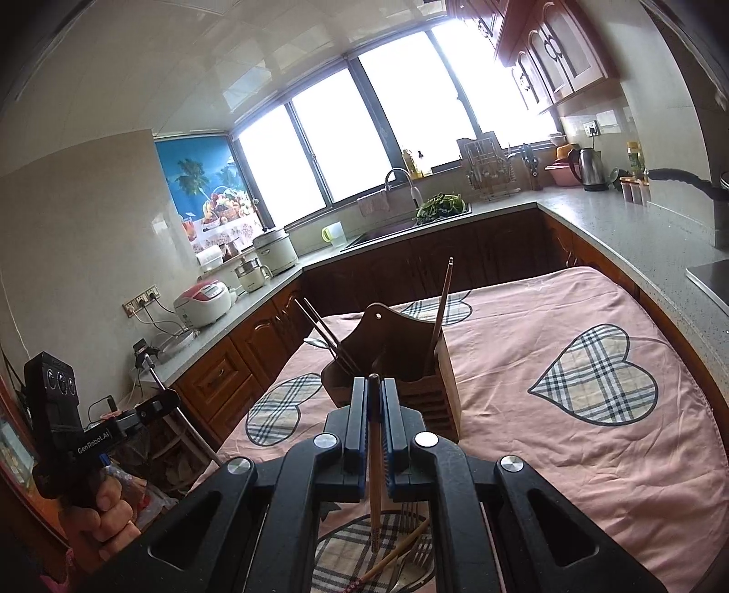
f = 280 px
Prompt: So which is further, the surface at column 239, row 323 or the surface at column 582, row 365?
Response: The surface at column 239, row 323.

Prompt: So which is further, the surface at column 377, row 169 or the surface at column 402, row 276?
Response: The surface at column 377, row 169.

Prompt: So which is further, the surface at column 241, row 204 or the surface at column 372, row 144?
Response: The surface at column 241, row 204.

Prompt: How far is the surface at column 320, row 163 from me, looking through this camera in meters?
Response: Its depth is about 2.13 metres.

